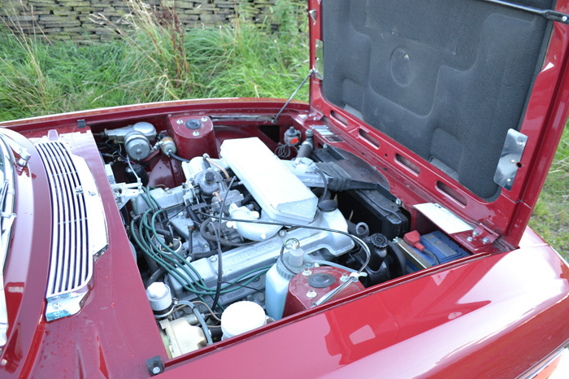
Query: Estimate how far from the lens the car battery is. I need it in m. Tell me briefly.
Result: Depth: 1.57 metres.
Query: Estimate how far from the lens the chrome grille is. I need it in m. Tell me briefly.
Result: Depth: 1.39 metres.
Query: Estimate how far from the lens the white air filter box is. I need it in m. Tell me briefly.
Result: Depth: 1.73 metres.
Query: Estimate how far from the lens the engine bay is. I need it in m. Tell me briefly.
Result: Depth: 1.66 metres.
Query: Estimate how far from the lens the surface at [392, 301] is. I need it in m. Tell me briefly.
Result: Depth: 1.30 metres.
